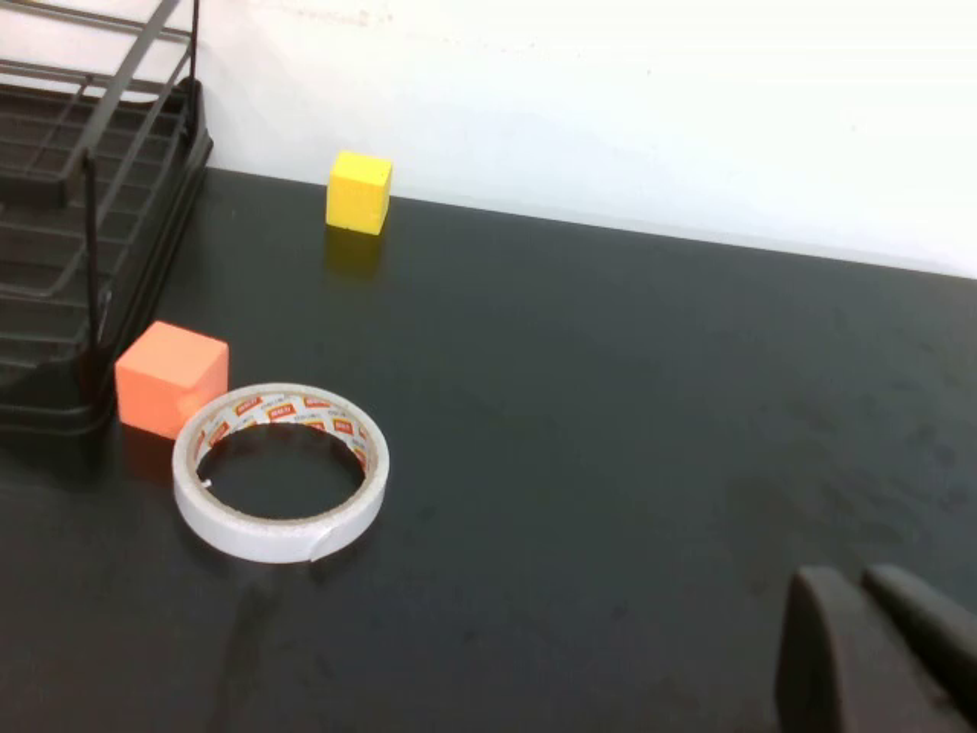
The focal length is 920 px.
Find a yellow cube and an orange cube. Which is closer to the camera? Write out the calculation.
Yellow cube: at (359, 191), depth ≈ 58.4 cm
Orange cube: at (173, 376), depth ≈ 41.8 cm
Depths: 41.8 < 58.4
Answer: orange cube
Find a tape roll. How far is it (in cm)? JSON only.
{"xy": [280, 471], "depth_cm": 43.3}
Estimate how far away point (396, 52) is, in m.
0.611
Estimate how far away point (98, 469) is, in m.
0.413
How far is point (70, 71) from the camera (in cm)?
62.5
